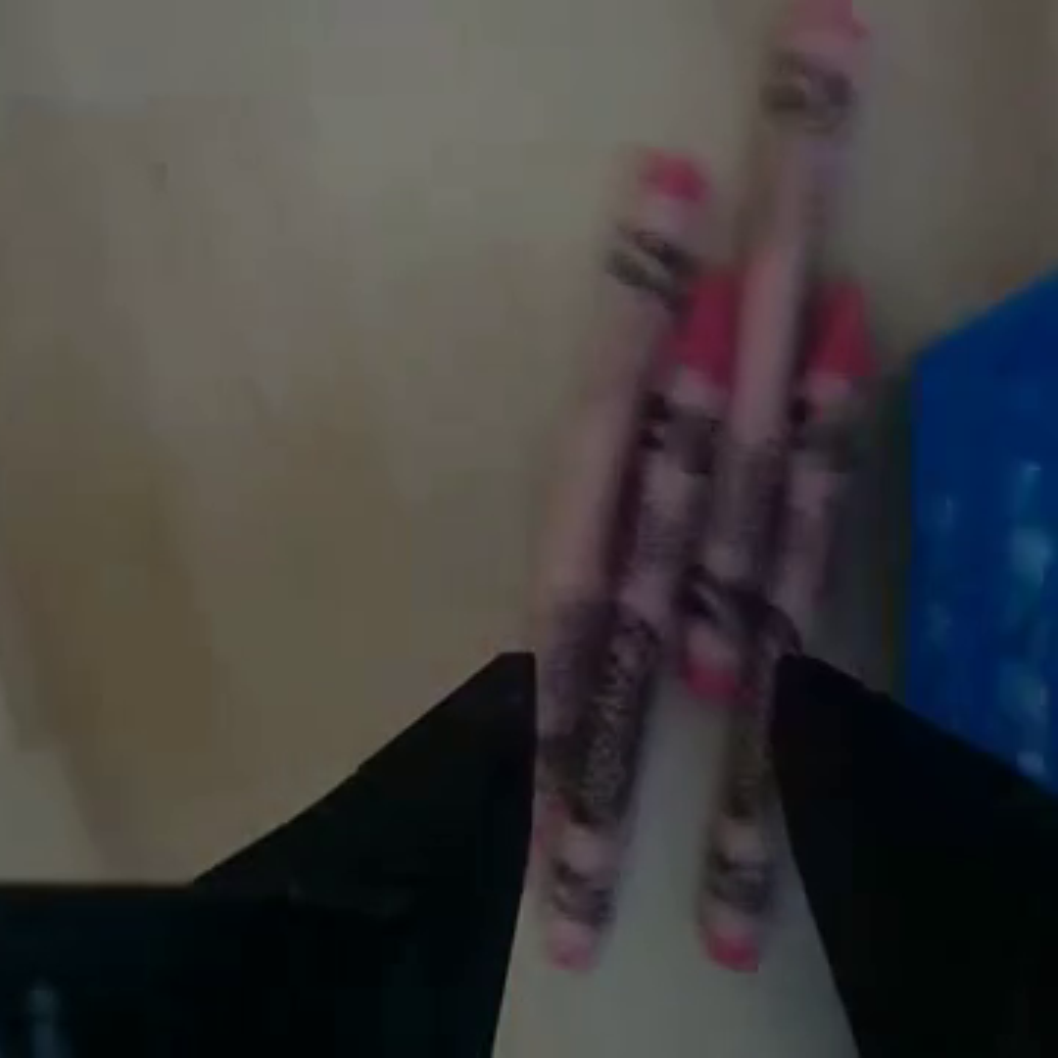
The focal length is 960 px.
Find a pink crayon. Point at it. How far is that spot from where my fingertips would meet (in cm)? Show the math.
Where the fingertips would meet: pixel (665, 703), depth ≈ 11.0 cm
Pink crayon: pixel (697, 380), depth ≈ 11.4 cm
Ahead = object depth - fingertip depth = 11.4 - 11.0 = 0.4 cm
Right of the fingertips ≈ 0.4 cm
Down from the fingertips ≈ -3.8 cm
Straight-line distance = sqrt(ahead^2 + right^2 + down^2) = sqrt(0.4^2 + 0.4^2 + (-3.8)^2) = 3.8 cm
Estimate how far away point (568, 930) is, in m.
0.13
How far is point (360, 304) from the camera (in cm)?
11.4
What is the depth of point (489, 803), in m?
0.07
